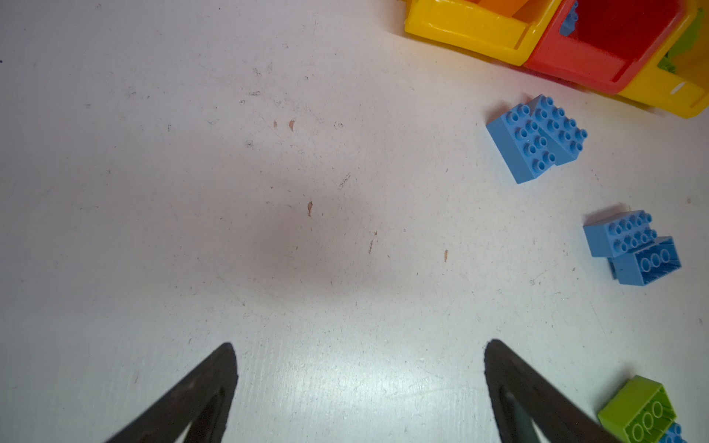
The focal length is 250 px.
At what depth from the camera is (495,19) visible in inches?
8.11

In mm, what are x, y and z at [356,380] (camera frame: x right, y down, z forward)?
(0, 113, 185)

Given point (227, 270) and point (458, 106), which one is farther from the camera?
point (458, 106)

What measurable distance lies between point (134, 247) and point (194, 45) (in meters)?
0.14

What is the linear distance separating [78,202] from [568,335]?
405mm

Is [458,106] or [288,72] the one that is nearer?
[288,72]

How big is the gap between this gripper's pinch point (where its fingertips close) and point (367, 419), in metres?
0.12

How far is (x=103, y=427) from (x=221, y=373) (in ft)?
0.43

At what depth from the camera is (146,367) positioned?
15.4 centimetres

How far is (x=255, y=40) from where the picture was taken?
0.20 m

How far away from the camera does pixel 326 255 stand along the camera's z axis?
19.1cm

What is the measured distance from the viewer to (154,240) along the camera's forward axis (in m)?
0.16

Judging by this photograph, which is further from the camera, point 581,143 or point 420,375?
point 581,143

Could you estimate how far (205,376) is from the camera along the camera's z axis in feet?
0.27

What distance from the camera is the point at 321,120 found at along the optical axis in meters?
0.20

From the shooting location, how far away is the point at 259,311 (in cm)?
17.4

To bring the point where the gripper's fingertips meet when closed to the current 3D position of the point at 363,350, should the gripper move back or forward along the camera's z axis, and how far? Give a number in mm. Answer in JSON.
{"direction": "forward", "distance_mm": 93}

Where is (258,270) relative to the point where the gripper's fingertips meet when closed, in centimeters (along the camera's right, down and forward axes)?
(-7.0, -1.5, 8.2)

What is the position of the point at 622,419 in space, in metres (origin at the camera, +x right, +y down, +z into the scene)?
(0.236, 0.168, 0.219)

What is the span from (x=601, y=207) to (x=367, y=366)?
0.975ft

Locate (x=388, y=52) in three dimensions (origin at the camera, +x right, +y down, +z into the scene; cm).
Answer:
(3.0, -14.2, 22.8)

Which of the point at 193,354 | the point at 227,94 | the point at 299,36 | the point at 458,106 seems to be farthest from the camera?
the point at 458,106

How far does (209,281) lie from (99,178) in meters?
0.09

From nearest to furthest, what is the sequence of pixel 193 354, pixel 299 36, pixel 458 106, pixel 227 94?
pixel 193 354, pixel 227 94, pixel 299 36, pixel 458 106

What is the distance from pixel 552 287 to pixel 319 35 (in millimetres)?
308

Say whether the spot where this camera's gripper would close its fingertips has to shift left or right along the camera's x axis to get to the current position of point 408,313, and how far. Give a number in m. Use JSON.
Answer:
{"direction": "right", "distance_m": 0.042}

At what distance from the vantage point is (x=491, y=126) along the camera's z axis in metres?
0.24
